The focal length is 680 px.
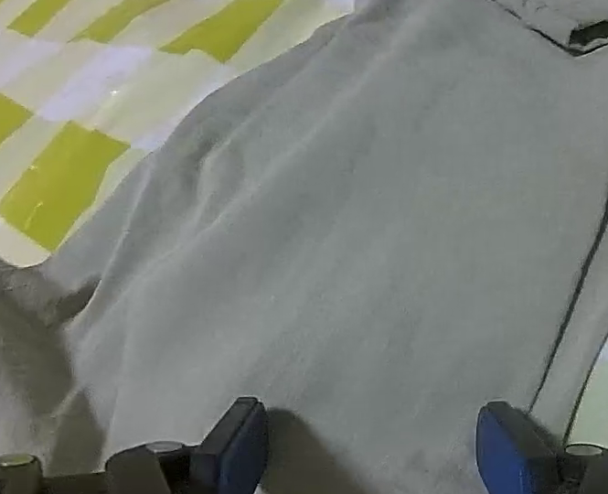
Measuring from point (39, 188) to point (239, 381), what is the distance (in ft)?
0.54

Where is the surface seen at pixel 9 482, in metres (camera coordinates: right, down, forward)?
(-0.043, 0.033, 0.088)

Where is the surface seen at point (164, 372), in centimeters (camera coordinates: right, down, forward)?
(-3.7, 3.3, 17.7)

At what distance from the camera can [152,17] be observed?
357 millimetres

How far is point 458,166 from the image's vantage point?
18.7 centimetres

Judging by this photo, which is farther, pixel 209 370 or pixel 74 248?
pixel 74 248

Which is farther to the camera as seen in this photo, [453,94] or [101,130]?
[101,130]

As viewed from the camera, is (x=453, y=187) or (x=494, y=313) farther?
(x=453, y=187)

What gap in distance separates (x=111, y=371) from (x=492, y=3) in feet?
0.57

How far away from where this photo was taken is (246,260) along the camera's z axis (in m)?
0.19

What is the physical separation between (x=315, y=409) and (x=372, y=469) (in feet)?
0.07

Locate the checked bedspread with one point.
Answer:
(17, 6)

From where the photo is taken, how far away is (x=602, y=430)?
0.450ft

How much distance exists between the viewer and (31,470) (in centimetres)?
9.3

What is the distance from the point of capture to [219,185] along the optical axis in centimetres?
21.3

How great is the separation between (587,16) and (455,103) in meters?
0.06

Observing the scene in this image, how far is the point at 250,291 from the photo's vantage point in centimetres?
18.3

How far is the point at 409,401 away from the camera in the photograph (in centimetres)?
15.3
